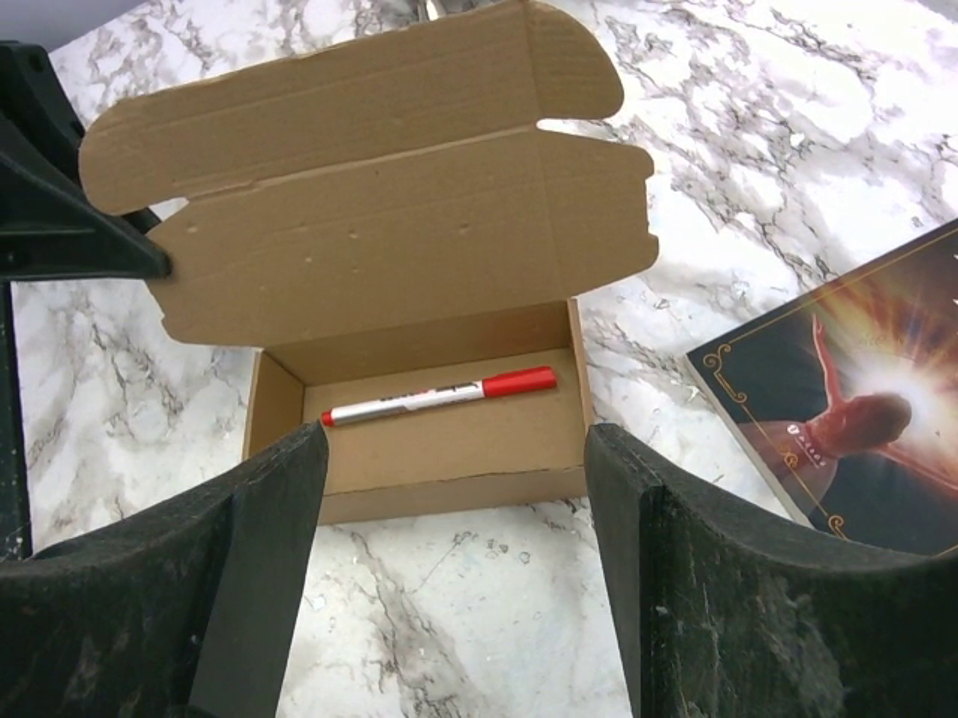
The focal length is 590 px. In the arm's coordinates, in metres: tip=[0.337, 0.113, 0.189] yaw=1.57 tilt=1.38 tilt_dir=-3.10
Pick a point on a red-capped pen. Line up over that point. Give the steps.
Red-capped pen: at (530, 380)
Spot straight below the gripper: (535, 556)
Gap right in the image ≈ 0.004 m
Gap up in the image ≈ 0.093 m
Image right, in the arm's axes = (cos(yaw), sin(yaw)) = (cos(1.57), sin(1.57)) = (0.001, 1.000)
Image up, in the arm's axes = (-sin(yaw), cos(yaw)) = (-1.000, 0.001)
Move = gap right · image right + gap up · image up = 0.004 · (0.001, 1.000) + 0.093 · (-1.000, 0.001) = (-0.093, 0.004) m
Goal = tip + move = (0.337, 0.113) + (-0.093, 0.004) = (0.244, 0.117) m
Distance to move = √((-0.093)² + 0.004²) = 0.093 m
Lined up before moving (within 0.02 m)? 0.093 ≥ 0.02, so no
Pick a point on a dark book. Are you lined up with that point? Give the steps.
Dark book: at (833, 388)
Spot straight below the gripper: (535, 556)
Gap right in the image ≈ 0.158 m
Gap up in the image ≈ 0.070 m
Image right, in the arm's axes = (cos(yaw), sin(yaw)) = (cos(1.57), sin(1.57)) = (0.001, 1.000)
Image up, in the arm's axes = (-sin(yaw), cos(yaw)) = (-1.000, 0.001)
Move = gap right · image right + gap up · image up = 0.158 · (0.001, 1.000) + 0.070 · (-1.000, 0.001) = (-0.070, 0.158) m
Goal = tip + move = (0.337, 0.113) + (-0.070, 0.158) = (0.267, 0.271) m
Distance to move = √((-0.070)² + 0.158²) = 0.173 m
Lined up (within 0.02 m)? 0.173 ≥ 0.02, so no
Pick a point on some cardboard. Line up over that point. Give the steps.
Cardboard: at (383, 228)
Spot straight below the gripper: (535, 556)
Gap right in the image ≈ -0.052 m
Gap up in the image ≈ 0.136 m
Image right, in the arm's axes = (cos(yaw), sin(yaw)) = (cos(1.57), sin(1.57)) = (0.001, 1.000)
Image up, in the arm's axes = (-sin(yaw), cos(yaw)) = (-1.000, 0.001)
Move = gap right · image right + gap up · image up = -0.052 · (0.001, 1.000) + 0.136 · (-1.000, 0.001) = (-0.136, -0.052) m
Goal = tip + move = (0.337, 0.113) + (-0.136, -0.052) = (0.201, 0.061) m
Distance to move = √((-0.136)² + (-0.052)²) = 0.146 m
Lined up before moving (within 0.02 m)? 0.146 ≥ 0.02, so no
